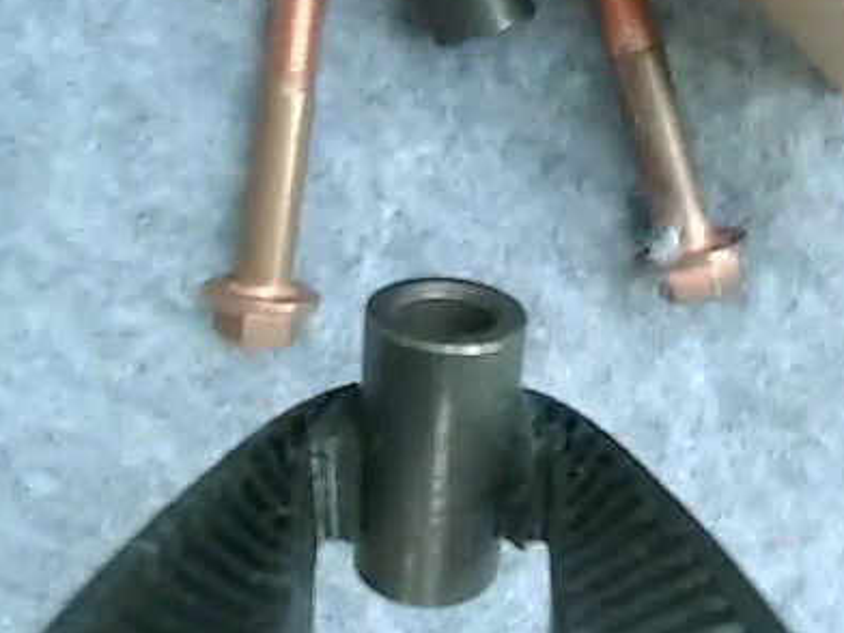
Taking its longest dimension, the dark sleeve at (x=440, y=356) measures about 38 mm.
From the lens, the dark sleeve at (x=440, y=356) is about 105 mm away.
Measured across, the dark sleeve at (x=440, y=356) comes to 18 mm.
